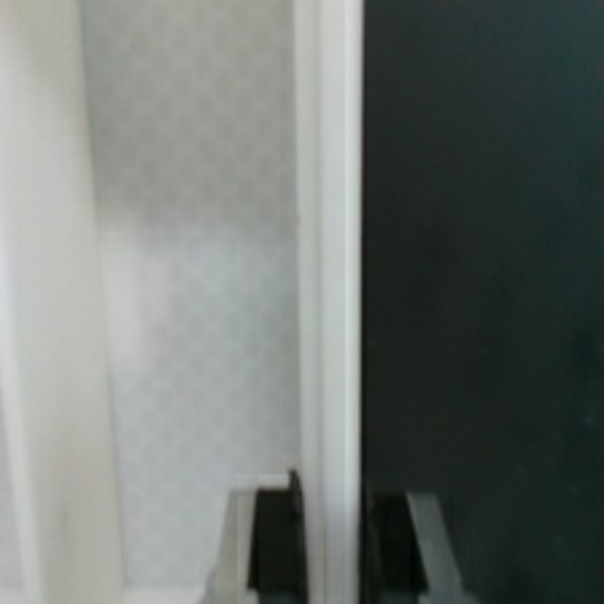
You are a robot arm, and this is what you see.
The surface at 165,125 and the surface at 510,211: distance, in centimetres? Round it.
Approx. 11 cm
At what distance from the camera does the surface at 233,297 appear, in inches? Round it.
Approx. 5 in
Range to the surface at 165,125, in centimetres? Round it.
Approx. 12 cm
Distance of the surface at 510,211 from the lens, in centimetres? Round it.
Approx. 15 cm
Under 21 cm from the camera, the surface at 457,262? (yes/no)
Yes
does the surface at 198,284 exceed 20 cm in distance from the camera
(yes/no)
No
